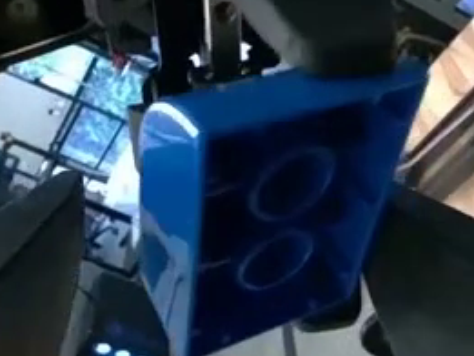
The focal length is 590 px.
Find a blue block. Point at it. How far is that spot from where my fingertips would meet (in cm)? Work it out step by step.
Where the fingertips would meet: at (218, 193), depth: about 11.0 cm
Blue block: at (273, 148), depth: about 7.5 cm
Ahead = object depth - fingertip depth = 7.5 - 11.0 = -3.5 cm
Right of the fingertips: about 0.4 cm
Down from the fingertips: about -1.2 cm
Straight-line distance = sqrt(ahead^2 + right^2 + down^2) = sqrt((-3.5)^2 + 0.4^2 + (-1.2)^2) = 3.7 cm
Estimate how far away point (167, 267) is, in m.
0.090
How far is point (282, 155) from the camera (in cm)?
7.7
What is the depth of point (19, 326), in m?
0.071
